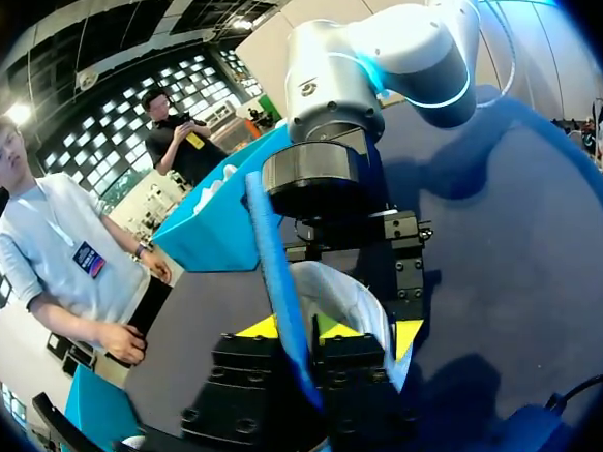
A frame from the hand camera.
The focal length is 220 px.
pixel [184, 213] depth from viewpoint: 22.0 in
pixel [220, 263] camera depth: 15.8 in
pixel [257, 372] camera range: 2.7 in
